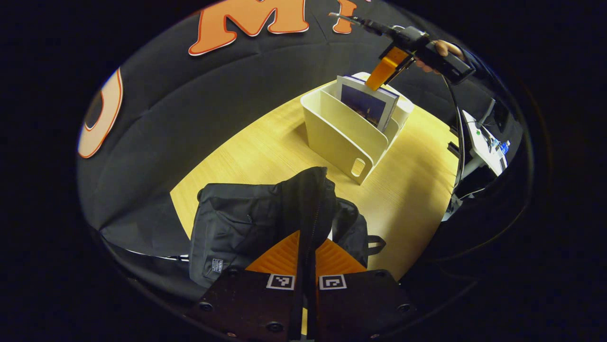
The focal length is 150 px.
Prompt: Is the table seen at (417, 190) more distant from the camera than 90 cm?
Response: no

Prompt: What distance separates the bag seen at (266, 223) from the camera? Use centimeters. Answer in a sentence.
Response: The range from the camera to the bag seen at (266, 223) is 31.9 cm.

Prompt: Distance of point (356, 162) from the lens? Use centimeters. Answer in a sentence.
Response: Point (356, 162) is at a depth of 40.4 cm.

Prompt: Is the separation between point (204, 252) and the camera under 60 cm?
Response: yes

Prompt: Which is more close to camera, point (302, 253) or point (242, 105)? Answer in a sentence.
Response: Between point (302, 253) and point (242, 105), the one that comes first in depth is point (302, 253).

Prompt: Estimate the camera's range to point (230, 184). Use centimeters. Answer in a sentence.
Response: From where the picture was taken, point (230, 184) is about 36.5 cm away.

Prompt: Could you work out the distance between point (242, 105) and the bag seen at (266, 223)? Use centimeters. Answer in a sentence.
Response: In the real scene, point (242, 105) and the bag seen at (266, 223) are separated by 43.8 cm, point to point.

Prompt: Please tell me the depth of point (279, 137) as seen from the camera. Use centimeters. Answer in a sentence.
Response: From the lens, point (279, 137) is about 52.3 cm away.

